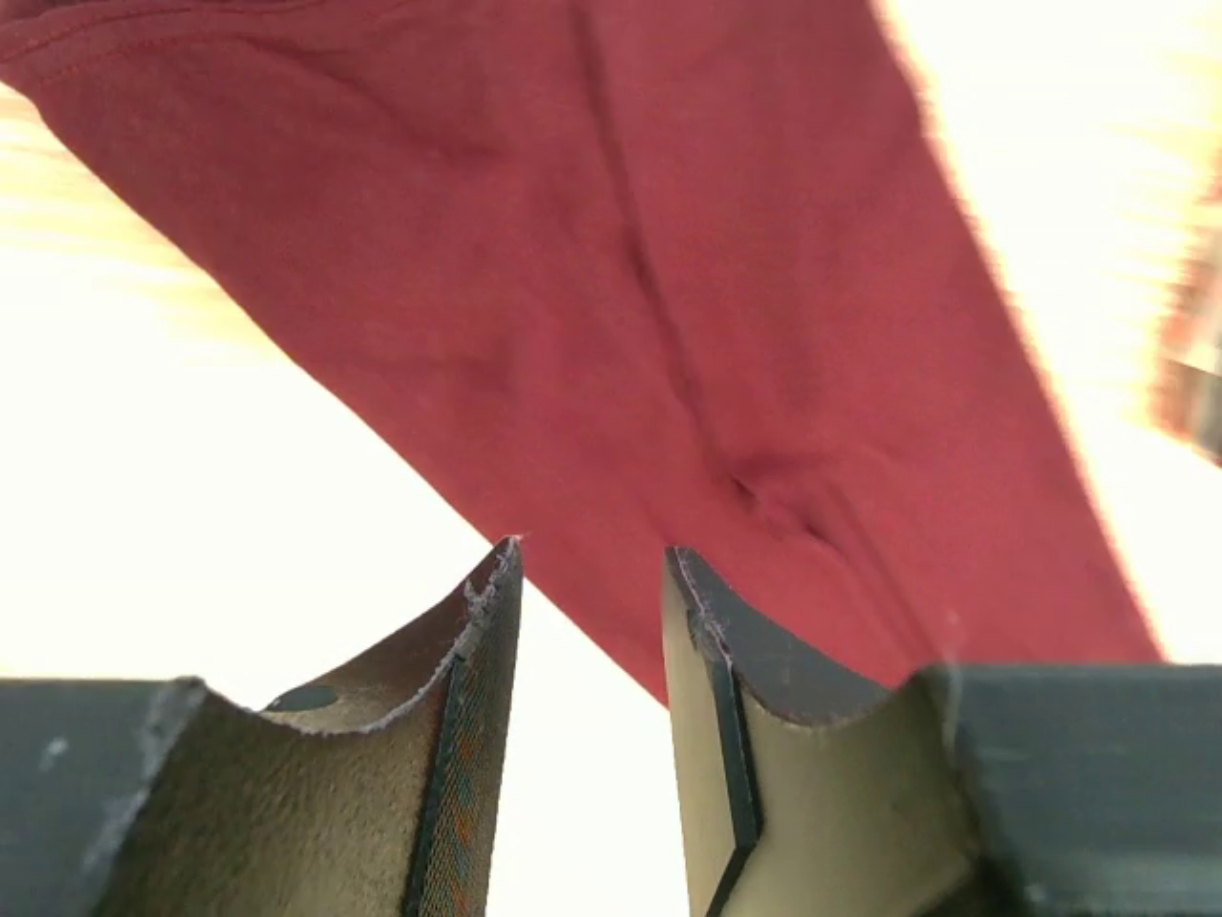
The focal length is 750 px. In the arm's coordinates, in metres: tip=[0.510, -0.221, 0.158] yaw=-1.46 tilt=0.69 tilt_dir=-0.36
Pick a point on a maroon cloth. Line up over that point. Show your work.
Maroon cloth: at (634, 262)
Where the gripper would land: (470, 419)
Gap right in the picture ≈ 0.061 m
Gap up in the picture ≈ 0.054 m
Picture right, in the arm's axes = (cos(yaw), sin(yaw)) = (cos(-1.46), sin(-1.46)) = (0.111, -0.994)
Picture up, in the arm's axes = (-sin(yaw), cos(yaw)) = (0.994, 0.111)
Move = gap right * picture right + gap up * picture up = 0.061 * (0.111, -0.994) + 0.054 * (0.994, 0.111) = (0.060, -0.055) m
New position = tip + move = (0.510, -0.221) + (0.060, -0.055) = (0.570, -0.276) m
Distance to move = sqrt(0.060^2 + (-0.055)^2) = 0.081 m
Lined up before moving (within 0.02 m)? 0.081 >= 0.02, so no
